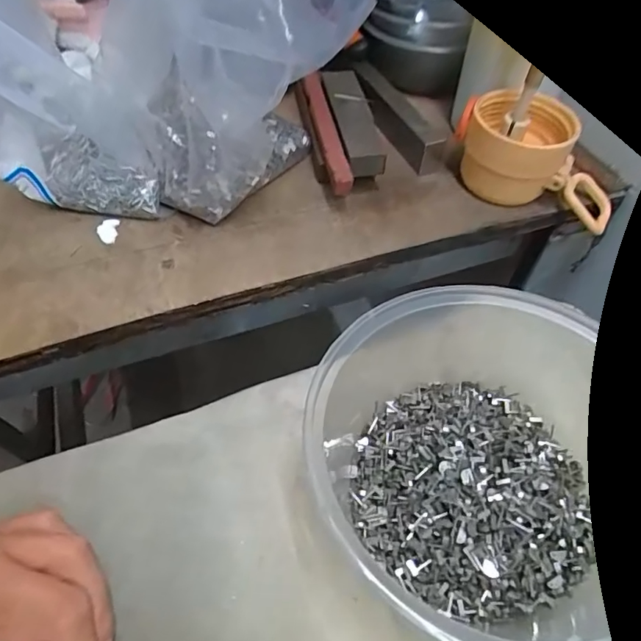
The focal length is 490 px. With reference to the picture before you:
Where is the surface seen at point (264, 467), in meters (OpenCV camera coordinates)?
(-0.027, 0.071, 0.239)

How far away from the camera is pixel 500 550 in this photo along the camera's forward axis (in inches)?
7.96

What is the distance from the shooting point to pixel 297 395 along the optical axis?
267mm

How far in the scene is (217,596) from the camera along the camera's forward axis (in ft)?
0.671

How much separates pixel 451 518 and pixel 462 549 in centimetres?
1.2

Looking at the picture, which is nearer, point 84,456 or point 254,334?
point 84,456

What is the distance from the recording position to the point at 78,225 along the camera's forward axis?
0.308 m

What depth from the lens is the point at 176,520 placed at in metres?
0.222

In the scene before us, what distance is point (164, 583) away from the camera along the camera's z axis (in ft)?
0.678

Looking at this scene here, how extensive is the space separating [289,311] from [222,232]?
69mm

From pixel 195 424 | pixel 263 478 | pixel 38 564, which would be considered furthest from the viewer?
pixel 195 424

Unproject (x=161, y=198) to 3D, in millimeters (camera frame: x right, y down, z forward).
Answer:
(-101, -77, 312)

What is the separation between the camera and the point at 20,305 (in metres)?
0.270

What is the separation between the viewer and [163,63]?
0.286 m

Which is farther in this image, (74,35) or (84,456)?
(74,35)

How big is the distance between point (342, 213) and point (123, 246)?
0.136 metres

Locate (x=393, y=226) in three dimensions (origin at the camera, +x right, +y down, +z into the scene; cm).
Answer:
(4.6, -5.9, 30.9)

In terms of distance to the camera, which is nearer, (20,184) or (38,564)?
(38,564)

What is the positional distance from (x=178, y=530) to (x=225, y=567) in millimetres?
26

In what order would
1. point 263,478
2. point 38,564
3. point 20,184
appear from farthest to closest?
point 20,184 → point 263,478 → point 38,564

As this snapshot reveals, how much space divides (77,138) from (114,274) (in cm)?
11.0

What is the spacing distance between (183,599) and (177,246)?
0.611 ft

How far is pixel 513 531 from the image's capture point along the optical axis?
20.3cm
